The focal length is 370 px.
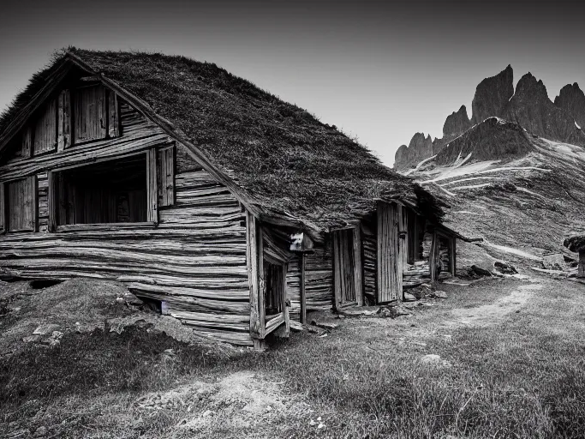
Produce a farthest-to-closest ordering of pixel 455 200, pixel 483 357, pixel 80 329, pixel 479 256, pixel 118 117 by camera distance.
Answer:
pixel 455 200 > pixel 479 256 > pixel 118 117 > pixel 80 329 > pixel 483 357

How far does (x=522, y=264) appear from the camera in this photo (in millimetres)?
22417

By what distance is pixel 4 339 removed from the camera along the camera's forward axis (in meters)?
7.66

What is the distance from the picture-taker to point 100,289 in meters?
9.64

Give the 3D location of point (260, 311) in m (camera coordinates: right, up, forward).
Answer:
(-0.61, -1.93, 7.86)

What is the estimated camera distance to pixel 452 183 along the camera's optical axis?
175ft

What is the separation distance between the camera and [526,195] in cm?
4435

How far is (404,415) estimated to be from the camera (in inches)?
166

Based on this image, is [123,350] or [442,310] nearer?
[123,350]

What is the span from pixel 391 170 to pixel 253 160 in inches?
319

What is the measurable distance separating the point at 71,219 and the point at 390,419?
38.7 ft

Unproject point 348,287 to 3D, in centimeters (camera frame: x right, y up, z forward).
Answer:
(201, -237, 1266)

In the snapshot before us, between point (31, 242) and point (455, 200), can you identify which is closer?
point (31, 242)

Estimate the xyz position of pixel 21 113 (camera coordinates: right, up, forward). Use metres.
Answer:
(-7.54, 3.01, 11.65)

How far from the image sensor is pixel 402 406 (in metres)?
4.43

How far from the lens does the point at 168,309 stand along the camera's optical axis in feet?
30.0

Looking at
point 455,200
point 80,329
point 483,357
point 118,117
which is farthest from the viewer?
point 455,200

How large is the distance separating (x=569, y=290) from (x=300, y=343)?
1364 cm

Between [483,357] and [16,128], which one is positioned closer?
[483,357]

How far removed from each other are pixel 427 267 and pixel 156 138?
12682mm

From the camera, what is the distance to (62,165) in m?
11.4

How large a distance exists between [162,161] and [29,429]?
19.4ft

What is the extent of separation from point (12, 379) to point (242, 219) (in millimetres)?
4359
